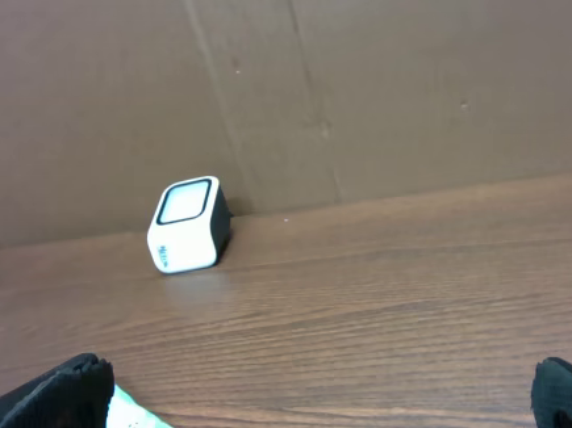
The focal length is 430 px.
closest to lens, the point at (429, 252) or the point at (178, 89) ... The point at (429, 252)
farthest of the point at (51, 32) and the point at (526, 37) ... The point at (51, 32)
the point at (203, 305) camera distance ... 49.8 centimetres
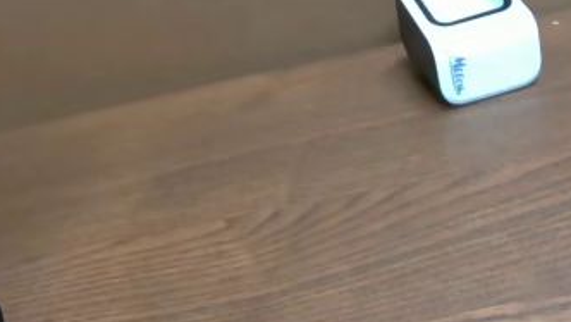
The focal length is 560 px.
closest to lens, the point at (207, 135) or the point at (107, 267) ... The point at (107, 267)
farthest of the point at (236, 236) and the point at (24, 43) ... The point at (24, 43)
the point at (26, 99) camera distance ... 68.7 centimetres
